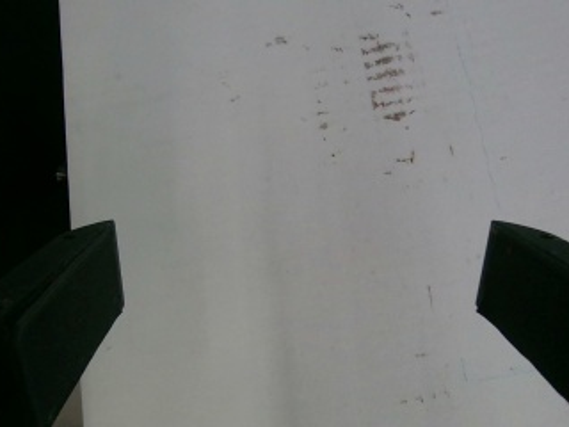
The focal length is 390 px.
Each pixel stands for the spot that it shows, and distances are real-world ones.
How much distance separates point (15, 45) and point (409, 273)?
45.3 cm

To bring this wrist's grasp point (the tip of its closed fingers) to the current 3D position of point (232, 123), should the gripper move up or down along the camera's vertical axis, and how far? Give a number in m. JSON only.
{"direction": "up", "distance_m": 0.072}

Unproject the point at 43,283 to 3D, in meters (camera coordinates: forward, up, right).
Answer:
(0.066, -0.012, -0.042)

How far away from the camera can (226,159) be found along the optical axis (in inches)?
10.81

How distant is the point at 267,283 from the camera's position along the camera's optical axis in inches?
10.35

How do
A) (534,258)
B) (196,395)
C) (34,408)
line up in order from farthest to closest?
(196,395)
(534,258)
(34,408)

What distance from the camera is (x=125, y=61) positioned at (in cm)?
28.0

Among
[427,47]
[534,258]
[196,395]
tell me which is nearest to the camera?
[534,258]

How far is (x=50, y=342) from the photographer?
0.211 feet

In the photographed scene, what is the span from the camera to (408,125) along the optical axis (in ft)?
0.951

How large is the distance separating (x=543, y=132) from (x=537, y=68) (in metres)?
0.052

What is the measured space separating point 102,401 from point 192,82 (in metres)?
0.227

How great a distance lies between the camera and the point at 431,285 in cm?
27.2

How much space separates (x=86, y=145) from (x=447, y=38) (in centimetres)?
28.3

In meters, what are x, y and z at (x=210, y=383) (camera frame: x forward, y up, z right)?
(0.249, -0.111, -0.048)

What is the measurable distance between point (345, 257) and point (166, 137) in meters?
0.153

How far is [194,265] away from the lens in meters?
0.261

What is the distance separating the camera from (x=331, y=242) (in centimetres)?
27.1

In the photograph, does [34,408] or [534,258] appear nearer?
[34,408]

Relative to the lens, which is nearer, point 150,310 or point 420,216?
point 150,310

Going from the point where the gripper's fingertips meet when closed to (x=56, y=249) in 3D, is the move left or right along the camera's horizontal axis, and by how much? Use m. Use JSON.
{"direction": "left", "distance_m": 0.050}

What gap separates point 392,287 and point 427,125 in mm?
122

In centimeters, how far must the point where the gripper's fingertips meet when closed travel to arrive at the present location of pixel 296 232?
15.8

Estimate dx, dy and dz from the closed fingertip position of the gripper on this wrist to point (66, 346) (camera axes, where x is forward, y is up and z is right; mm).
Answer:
(-43, -18, -43)

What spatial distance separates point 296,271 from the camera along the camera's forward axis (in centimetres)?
26.6

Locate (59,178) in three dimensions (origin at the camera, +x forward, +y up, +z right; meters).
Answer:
(0.454, 0.042, -0.274)

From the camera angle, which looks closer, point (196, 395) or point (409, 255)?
point (196, 395)
